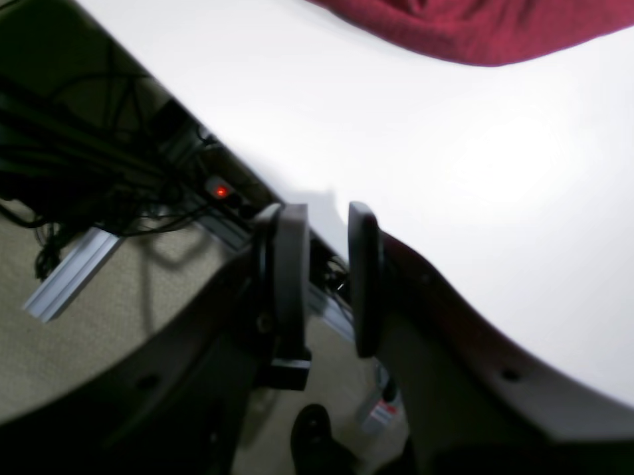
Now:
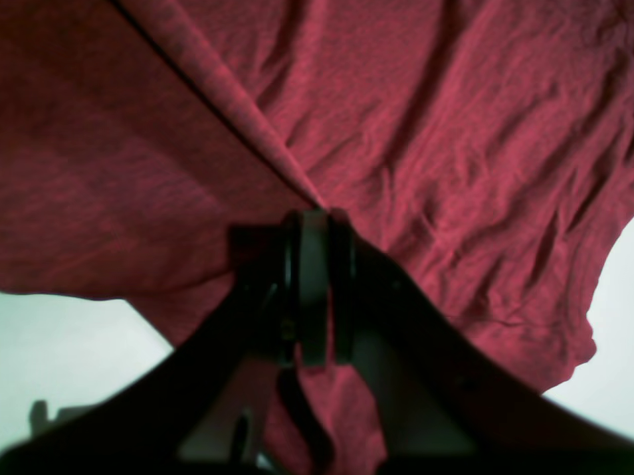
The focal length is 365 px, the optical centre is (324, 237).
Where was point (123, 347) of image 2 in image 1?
out of view
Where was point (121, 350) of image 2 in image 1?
out of view
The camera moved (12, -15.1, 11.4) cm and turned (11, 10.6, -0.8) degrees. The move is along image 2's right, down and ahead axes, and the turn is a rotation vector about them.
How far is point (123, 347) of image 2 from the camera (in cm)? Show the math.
Match in image 1: out of view, so can't triangulate
Depth: about 12.1 cm
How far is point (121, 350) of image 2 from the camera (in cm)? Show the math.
Match in image 1: out of view, so can't triangulate
Depth: about 12.1 cm
